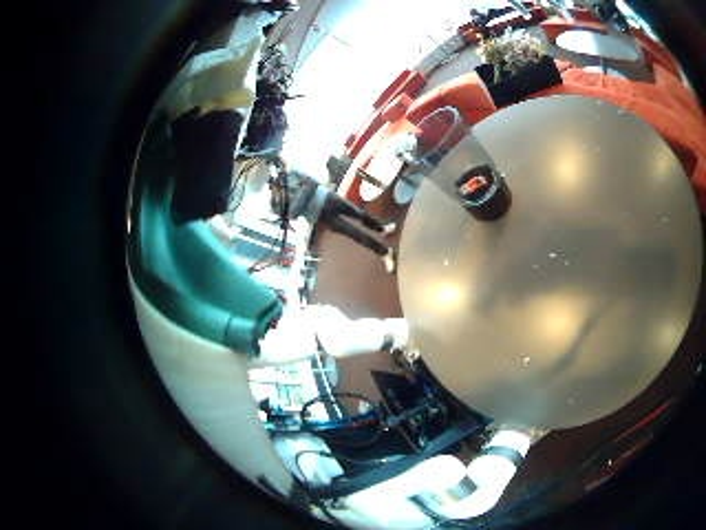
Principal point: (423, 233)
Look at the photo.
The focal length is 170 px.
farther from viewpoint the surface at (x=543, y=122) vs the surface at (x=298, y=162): The surface at (x=298, y=162)
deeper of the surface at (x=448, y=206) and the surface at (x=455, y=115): The surface at (x=448, y=206)
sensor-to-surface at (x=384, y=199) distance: 242.4cm
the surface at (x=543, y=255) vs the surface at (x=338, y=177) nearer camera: The surface at (x=543, y=255)
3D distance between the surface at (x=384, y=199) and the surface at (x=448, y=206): 207.0cm
